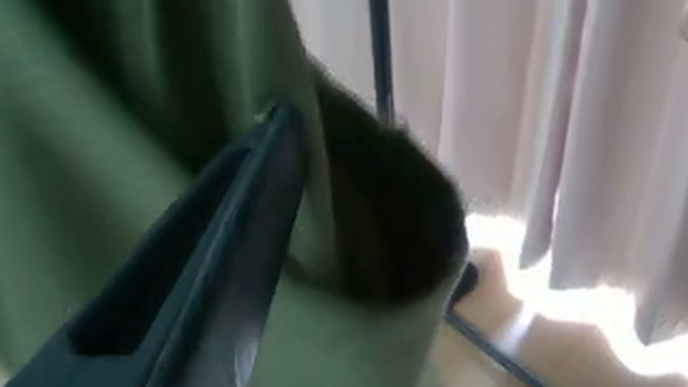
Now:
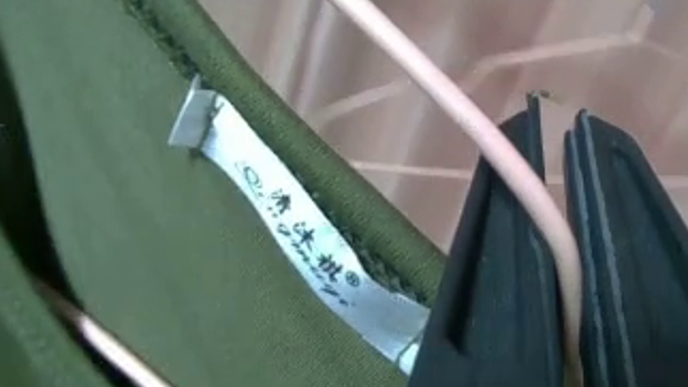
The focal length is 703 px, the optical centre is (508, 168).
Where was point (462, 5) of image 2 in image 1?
out of view
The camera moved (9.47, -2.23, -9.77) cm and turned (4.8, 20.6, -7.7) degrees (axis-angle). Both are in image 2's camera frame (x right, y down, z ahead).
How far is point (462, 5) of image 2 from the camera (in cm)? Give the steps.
Same point in image 1: out of view, so can't triangulate
Depth by eye ≈ 71.9 cm
